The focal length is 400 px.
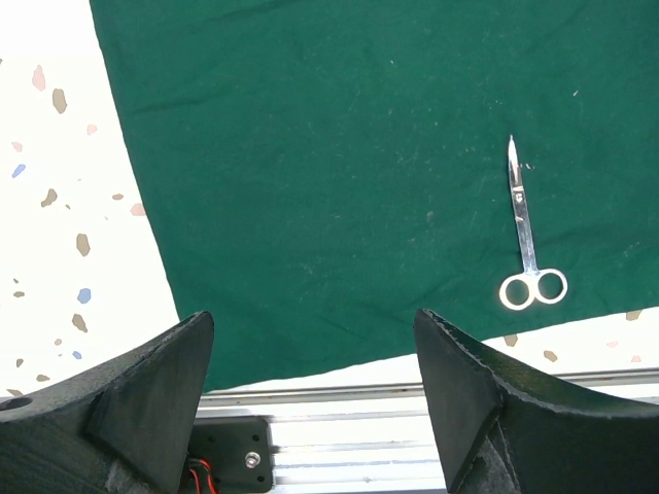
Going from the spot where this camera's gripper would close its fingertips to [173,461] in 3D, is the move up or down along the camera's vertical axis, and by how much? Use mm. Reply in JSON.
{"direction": "down", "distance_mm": 34}

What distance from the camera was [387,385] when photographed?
1.124 ft

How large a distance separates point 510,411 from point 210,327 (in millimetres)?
110

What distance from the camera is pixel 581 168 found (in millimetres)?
306

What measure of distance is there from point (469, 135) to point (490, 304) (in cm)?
13.5

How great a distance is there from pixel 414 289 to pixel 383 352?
0.059m

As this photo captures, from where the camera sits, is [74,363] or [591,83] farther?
[74,363]

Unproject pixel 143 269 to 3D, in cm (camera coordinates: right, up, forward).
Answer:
(-16.5, -1.6, 34.1)

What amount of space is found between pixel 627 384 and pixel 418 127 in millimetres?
277

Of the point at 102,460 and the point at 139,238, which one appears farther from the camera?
the point at 139,238

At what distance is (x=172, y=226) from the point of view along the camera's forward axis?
33.2cm

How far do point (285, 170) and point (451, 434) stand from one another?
0.827 ft

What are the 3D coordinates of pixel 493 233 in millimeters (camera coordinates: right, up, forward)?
(124, 14, 316)

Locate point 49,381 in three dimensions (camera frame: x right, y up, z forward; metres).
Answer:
(-0.260, -0.119, 0.361)

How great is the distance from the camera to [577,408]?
60mm

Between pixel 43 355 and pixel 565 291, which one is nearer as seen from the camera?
pixel 565 291

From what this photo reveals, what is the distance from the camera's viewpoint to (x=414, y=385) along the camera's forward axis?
342 millimetres

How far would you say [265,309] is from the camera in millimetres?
335

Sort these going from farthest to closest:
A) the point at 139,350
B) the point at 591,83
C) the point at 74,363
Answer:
the point at 74,363 > the point at 591,83 > the point at 139,350

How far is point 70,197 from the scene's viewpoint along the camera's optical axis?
13.22 inches

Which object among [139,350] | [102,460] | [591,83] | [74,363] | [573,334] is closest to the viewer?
[102,460]

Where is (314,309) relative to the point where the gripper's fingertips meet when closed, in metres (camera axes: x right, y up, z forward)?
(-0.010, -0.024, 0.184)

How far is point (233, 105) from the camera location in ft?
1.033

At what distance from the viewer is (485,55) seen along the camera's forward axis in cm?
29.9

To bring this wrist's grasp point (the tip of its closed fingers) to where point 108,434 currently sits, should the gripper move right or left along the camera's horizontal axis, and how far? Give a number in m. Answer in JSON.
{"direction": "left", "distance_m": 0.037}

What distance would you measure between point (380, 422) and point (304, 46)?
31.5cm

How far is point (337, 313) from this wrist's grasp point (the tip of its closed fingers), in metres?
0.185
